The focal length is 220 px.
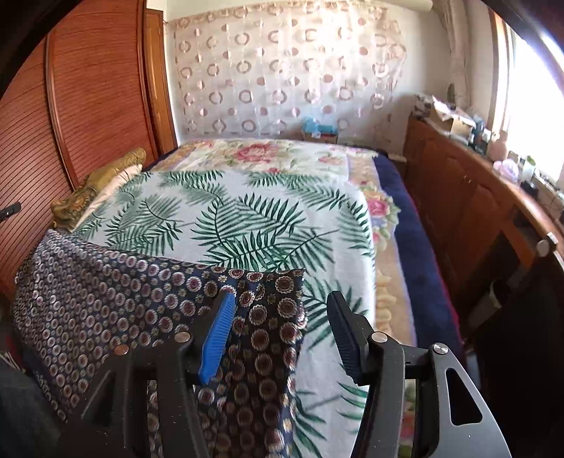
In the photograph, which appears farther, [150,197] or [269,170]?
[269,170]

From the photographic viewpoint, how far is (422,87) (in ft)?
4.514

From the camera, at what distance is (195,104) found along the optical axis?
1.845 meters

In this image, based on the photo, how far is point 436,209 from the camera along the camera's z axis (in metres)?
1.293

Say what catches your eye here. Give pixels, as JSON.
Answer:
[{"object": "bed", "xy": [247, 211]}]

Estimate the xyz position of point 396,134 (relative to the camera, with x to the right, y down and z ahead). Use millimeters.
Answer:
(1076, -1043, 1755)

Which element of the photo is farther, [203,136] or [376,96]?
[203,136]

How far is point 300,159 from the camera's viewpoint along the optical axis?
3.700 ft

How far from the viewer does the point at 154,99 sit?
1.043 metres

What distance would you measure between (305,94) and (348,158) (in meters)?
1.023

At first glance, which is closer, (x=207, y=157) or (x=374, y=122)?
(x=207, y=157)

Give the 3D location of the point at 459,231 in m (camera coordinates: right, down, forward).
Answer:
(1.038, -0.071, 1.022)

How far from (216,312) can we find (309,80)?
2119mm

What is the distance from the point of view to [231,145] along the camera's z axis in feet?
4.347

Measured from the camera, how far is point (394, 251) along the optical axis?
624 mm

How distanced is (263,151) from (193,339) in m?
1.285

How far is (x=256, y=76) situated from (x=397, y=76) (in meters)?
1.279

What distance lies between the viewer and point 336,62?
4.663ft
